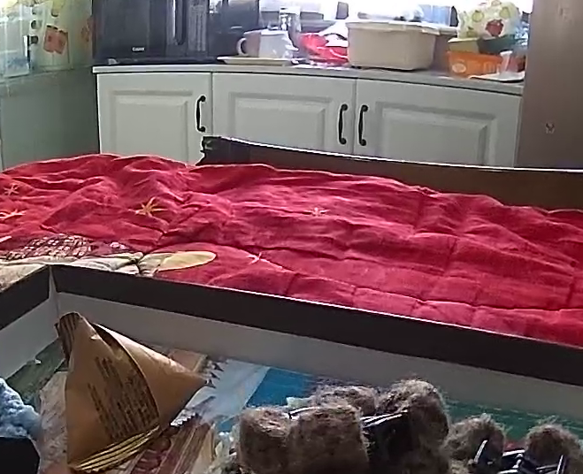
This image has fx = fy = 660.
1. The spot at column 18, row 40 or the spot at column 48, row 338, which one's closer?
The spot at column 48, row 338
2. quick q: the spot at column 318, row 429 under 0.2 m from the cam?
Yep
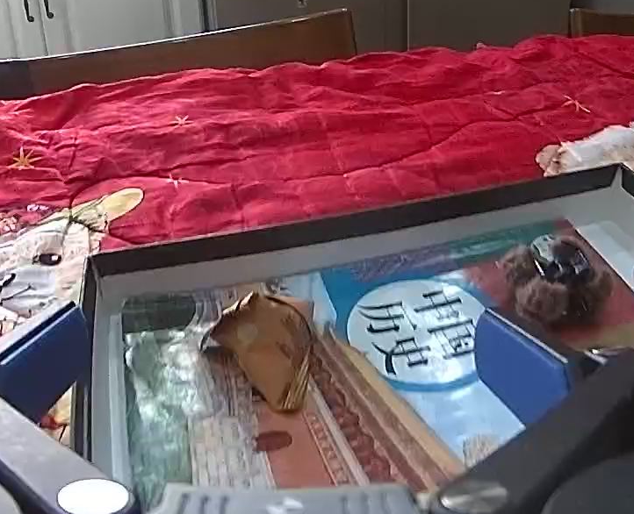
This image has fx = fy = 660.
3. The spot at column 476, row 226 or the spot at column 478, row 31, which one's closer?
The spot at column 476, row 226
4. quick q: the spot at column 502, row 0 under 1 m from the cam?
Nope
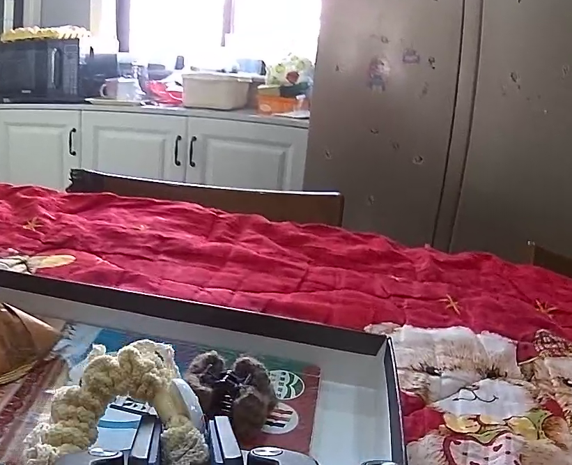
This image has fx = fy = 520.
5. The spot at column 403, row 319 or the spot at column 528, row 267, which one's closer?
The spot at column 403, row 319
6. quick q: the spot at column 126, row 104 under 4 m from the cam?
Yep
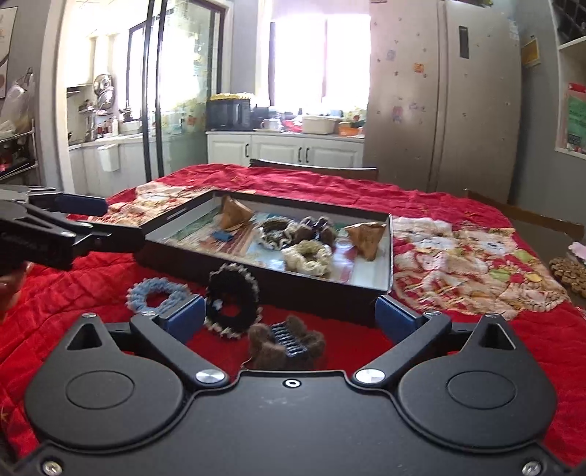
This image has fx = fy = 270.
7. The spot at column 312, row 269 or the spot at column 314, row 243, which one's closer?
The spot at column 312, row 269
8. quick q: the spot at column 326, row 187 under 0.8 m from the cam?
Yep
